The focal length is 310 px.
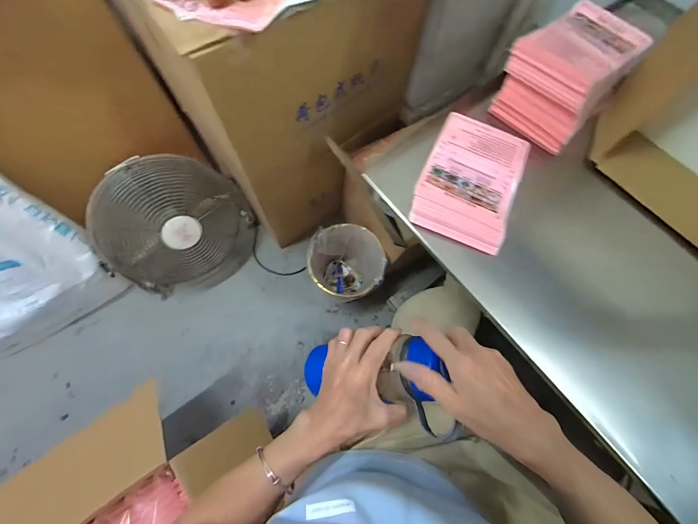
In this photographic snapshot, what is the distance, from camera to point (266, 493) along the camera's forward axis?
0.326m

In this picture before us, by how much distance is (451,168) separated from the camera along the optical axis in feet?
1.403

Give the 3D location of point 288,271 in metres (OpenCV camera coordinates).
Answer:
(-0.214, 0.034, 1.081)

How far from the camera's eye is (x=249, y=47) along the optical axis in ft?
1.445

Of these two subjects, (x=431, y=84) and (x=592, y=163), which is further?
(x=431, y=84)

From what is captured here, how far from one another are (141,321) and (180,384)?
25.2cm

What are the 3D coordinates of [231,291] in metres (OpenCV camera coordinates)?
(-0.413, 0.104, 1.076)

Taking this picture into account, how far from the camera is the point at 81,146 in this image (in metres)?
0.890

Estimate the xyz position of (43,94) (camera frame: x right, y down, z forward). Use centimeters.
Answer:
(-75.9, -41.6, 76.0)

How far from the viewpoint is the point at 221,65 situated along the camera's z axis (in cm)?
44.2

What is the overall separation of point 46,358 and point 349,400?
3.779ft

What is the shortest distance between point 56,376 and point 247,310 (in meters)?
0.606

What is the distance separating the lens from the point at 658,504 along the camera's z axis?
0.343 meters

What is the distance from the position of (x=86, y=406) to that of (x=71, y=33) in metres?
1.034

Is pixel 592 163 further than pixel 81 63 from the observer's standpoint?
No

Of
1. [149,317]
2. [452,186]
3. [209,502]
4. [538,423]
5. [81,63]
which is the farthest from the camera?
[149,317]

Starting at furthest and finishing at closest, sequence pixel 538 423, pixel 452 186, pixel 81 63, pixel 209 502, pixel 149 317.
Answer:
pixel 149 317 → pixel 81 63 → pixel 452 186 → pixel 209 502 → pixel 538 423

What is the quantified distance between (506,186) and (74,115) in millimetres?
1093

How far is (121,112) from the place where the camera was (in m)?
0.899

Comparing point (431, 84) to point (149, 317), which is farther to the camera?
point (149, 317)

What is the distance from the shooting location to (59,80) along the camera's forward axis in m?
0.760

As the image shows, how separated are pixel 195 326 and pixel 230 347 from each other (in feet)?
0.473

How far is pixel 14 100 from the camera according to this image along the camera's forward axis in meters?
0.724
